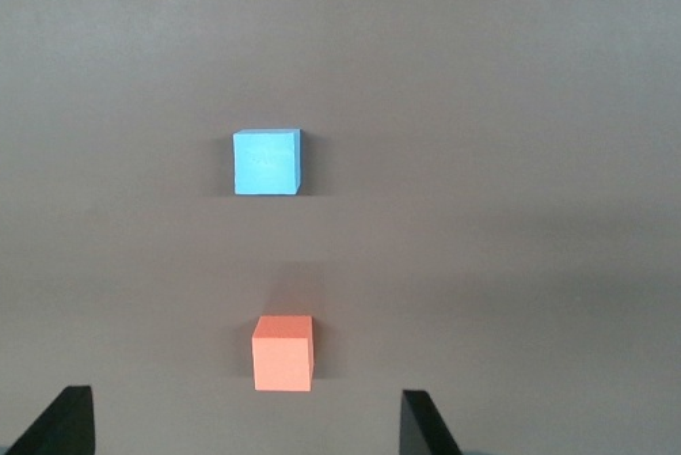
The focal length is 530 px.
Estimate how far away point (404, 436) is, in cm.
14.1
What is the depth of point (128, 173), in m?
0.591
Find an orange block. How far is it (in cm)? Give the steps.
Location: (281, 337)
Endpoints: (282, 315), (282, 390)
Span in the image = 390 − 315 = 75 px
Actual span ≈ 8.1 cm
Distance from the camera = focal length × actual span ÷ span in the image = 530 × 8.1 ÷ 75 = 57.2 cm
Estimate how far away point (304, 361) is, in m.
0.558
